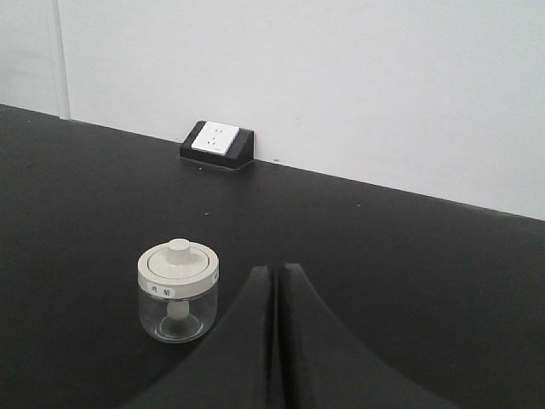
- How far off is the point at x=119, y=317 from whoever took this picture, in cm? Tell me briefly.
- 47.4cm, roughly.
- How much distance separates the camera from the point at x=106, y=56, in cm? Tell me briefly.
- About 107.5cm from the camera.
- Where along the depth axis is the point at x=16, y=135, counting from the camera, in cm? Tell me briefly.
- It's roughly 102.6cm from the lens.
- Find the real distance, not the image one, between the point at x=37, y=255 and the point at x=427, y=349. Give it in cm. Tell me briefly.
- 50.5cm
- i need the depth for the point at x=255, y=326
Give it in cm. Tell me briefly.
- Estimated at 8.7cm.
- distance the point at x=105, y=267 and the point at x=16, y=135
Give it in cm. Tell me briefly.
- About 65.7cm, straight-line.
